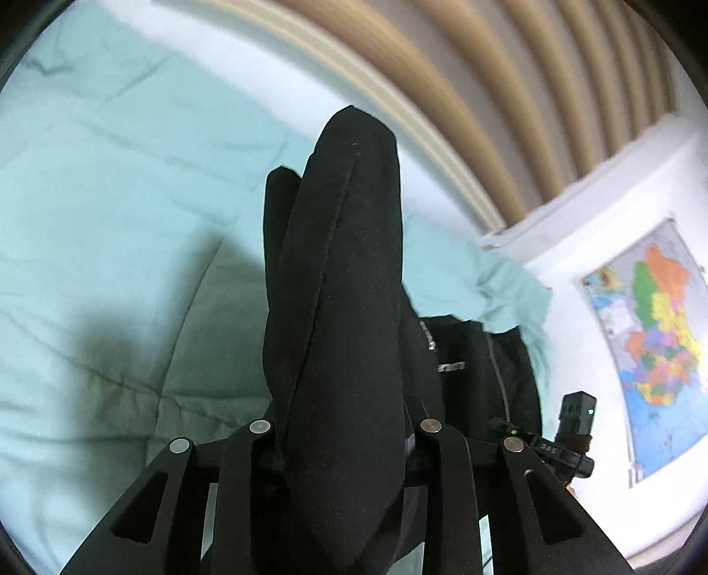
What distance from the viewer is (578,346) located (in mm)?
836

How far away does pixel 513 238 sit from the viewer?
1.000m

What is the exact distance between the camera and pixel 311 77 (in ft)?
1.605

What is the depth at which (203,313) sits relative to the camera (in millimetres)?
222

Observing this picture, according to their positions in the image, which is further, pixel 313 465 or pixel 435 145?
pixel 435 145

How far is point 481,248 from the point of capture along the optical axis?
104.8cm

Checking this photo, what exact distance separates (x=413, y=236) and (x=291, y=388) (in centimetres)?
72.8

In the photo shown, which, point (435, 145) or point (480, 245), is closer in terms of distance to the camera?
point (435, 145)

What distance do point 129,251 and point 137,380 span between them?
11.6 cm

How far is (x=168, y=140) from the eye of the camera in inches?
10.19

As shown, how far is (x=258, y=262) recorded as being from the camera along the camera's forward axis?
12.24 inches

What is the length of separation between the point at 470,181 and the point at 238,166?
28.30 inches

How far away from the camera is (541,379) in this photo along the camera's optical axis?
74.8cm

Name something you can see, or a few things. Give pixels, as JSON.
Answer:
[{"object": "small green light", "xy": [590, 412]}]

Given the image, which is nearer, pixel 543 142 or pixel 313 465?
pixel 313 465

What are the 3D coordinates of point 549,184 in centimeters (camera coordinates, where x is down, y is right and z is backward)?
(-42.7, 71.9, -73.4)

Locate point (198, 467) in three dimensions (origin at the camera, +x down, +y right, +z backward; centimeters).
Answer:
(4.6, -4.3, -5.7)

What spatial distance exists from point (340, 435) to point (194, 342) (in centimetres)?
19.2
